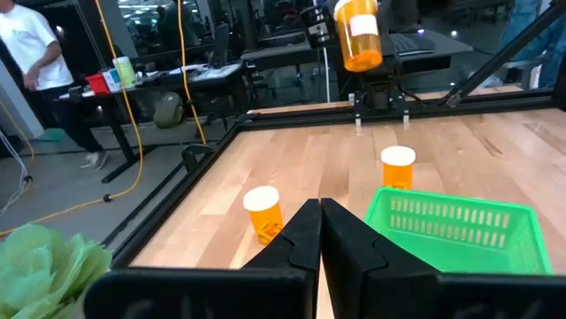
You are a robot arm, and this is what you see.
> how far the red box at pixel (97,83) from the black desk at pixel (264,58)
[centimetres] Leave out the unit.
164.3
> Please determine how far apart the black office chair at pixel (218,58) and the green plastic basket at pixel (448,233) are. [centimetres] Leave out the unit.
214.7
